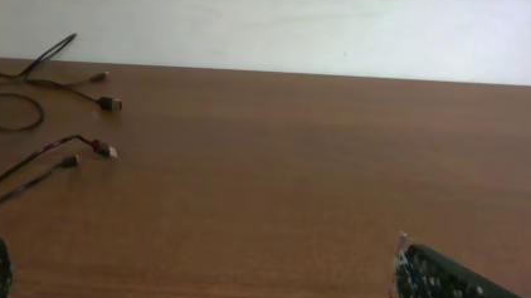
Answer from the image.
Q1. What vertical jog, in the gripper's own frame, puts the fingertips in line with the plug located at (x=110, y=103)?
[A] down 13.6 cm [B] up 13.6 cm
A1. [A]

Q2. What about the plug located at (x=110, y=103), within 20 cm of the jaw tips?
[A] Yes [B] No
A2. [B]

